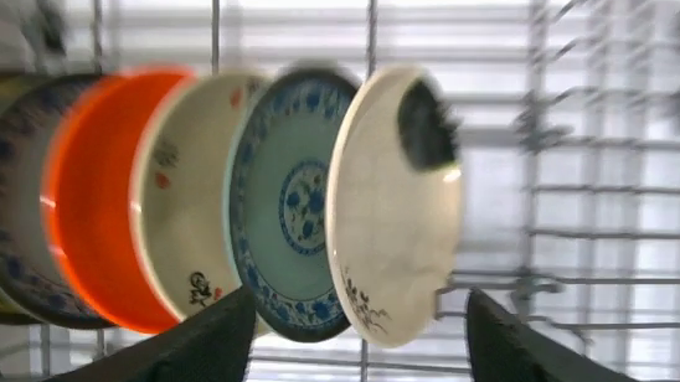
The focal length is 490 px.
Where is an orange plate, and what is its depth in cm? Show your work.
Location: (92, 154)
Edges: (105, 317), (119, 76)
Size in the image = √((119 - 105)² + (317 - 76)²) = 241 px
Real size ≈ 12.0 cm
Distance = focal length · real size / size in the image = 490 · 12.0 / 241 = 24.4 cm
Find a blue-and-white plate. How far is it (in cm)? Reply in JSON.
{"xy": [20, 266], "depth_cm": 25.1}
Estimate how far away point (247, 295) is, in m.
0.141
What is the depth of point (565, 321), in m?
0.358
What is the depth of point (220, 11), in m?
0.353
